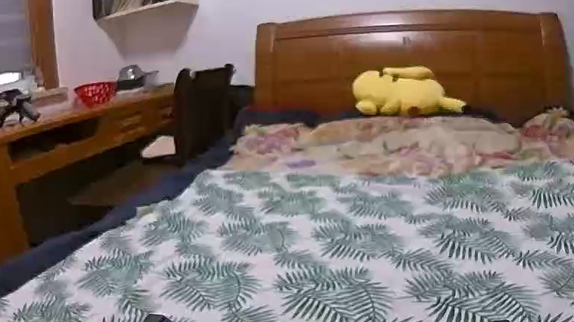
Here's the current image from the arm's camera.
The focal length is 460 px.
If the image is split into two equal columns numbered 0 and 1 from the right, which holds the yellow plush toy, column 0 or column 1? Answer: column 0
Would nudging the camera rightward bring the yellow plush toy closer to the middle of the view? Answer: yes
